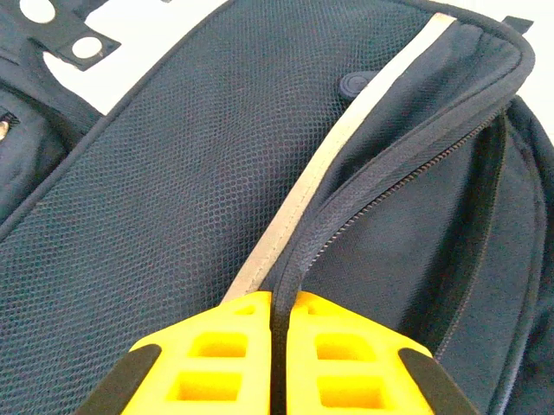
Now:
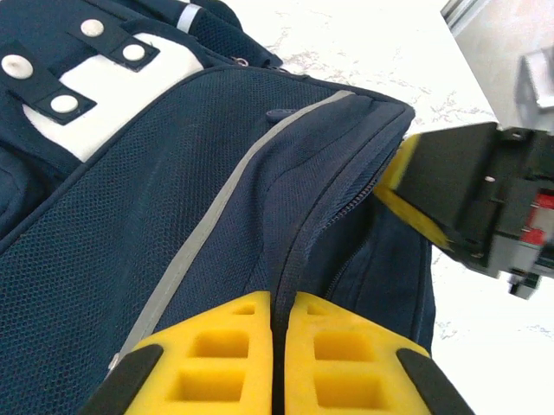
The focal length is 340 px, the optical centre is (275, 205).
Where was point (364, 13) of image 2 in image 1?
out of view
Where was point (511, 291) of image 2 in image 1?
out of view
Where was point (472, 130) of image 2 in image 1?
moved
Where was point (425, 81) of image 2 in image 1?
out of view
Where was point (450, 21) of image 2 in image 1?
out of view
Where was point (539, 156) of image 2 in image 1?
out of view
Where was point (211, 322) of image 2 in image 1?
on the gripper
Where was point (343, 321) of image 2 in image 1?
on the gripper
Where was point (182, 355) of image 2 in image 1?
on the gripper
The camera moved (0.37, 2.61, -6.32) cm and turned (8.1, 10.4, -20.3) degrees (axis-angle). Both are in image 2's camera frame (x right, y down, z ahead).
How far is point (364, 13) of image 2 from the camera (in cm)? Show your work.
Same point in image 1: out of view, so can't triangulate
Estimated depth ≈ 49.7 cm
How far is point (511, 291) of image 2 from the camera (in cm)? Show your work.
Same point in image 1: out of view, so can't triangulate
Estimated depth ≈ 19.2 cm
